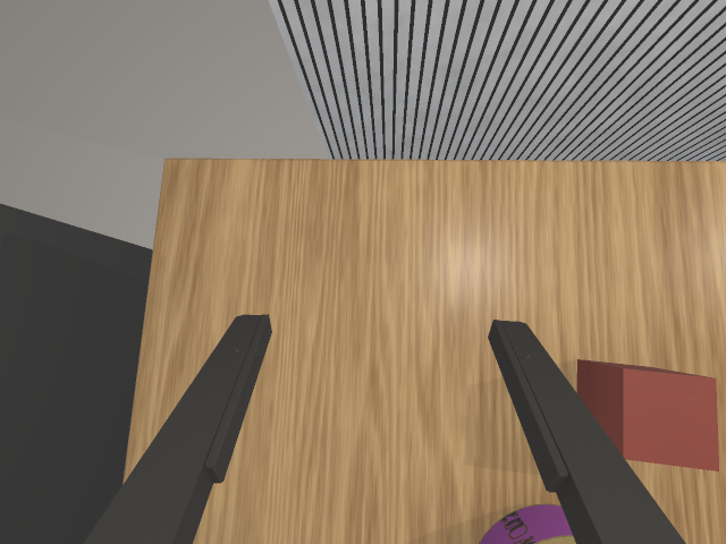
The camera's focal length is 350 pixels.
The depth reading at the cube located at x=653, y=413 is 5.8 inches.
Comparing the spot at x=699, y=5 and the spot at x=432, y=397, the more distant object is the spot at x=699, y=5.
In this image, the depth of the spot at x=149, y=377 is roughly 8.1 inches.
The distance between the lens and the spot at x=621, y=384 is 6.0 inches.
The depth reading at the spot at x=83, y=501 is 19.4 inches.
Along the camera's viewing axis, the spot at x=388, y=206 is 8.2 inches out.
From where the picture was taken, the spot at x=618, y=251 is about 7.7 inches away.
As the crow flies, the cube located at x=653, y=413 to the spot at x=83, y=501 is 26.7 inches.
